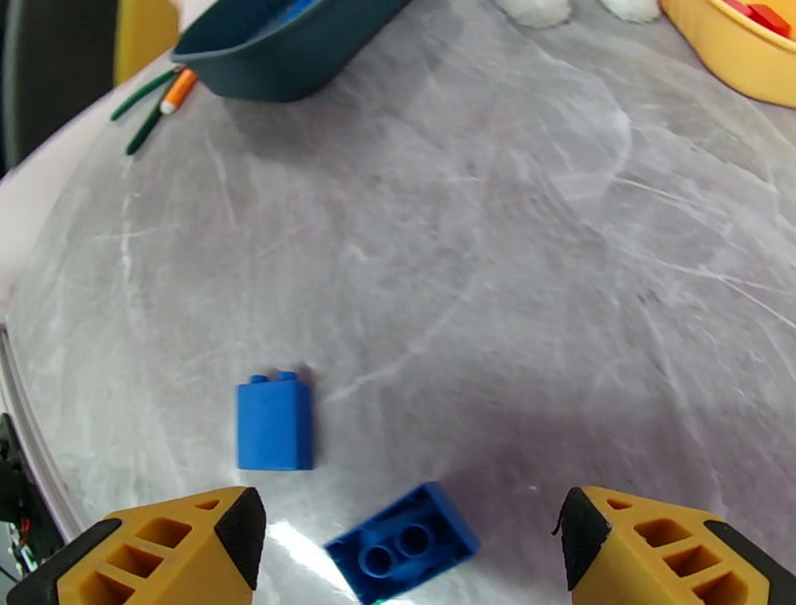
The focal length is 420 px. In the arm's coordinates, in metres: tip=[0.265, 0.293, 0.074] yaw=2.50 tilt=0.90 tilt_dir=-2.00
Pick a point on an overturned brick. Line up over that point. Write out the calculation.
Overturned brick: pixel (402, 543)
Spot straight below the gripper: (453, 498)
Offset right in the image ≈ -0.017 m
Offset up in the image ≈ -0.016 m
Image right, in the arm's axes = (cos(yaw), sin(yaw)) = (cos(2.50), sin(2.50)) = (-0.801, 0.598)
Image up, in the arm's axes = (-sin(yaw), cos(yaw)) = (-0.598, -0.801)
Move = offset right × image right + offset up × image up = -0.017 × (-0.801, 0.598) + (-0.016) × (-0.598, -0.801) = (0.023, 0.003) m
Target = tip + move = (0.265, 0.293) + (0.023, 0.003) = (0.288, 0.296) m
Distance to move = √(0.023² + 0.003²) = 0.023 m
Lined up already (within 0.02 m)? 0.023 ≥ 0.02, so no
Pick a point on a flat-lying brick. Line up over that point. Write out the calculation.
Flat-lying brick: pixel (275, 429)
Spot straight below the gripper: (453, 498)
Offset right in the image ≈ -0.073 m
Offset up in the image ≈ 0.026 m
Image right, in the arm's axes = (cos(yaw), sin(yaw)) = (cos(2.50), sin(2.50)) = (-0.801, 0.598)
Image up, in the arm's axes = (-sin(yaw), cos(yaw)) = (-0.598, -0.801)
Move = offset right × image right + offset up × image up = -0.073 × (-0.801, 0.598) + 0.026 × (-0.598, -0.801) = (0.043, -0.064) m
Target = tip + move = (0.265, 0.293) + (0.043, -0.064) = (0.308, 0.229) m
Distance to move = √(0.043² + (-0.064)²) = 0.077 m
Lined up already (within 0.02 m)? 0.077 ≥ 0.02, so no
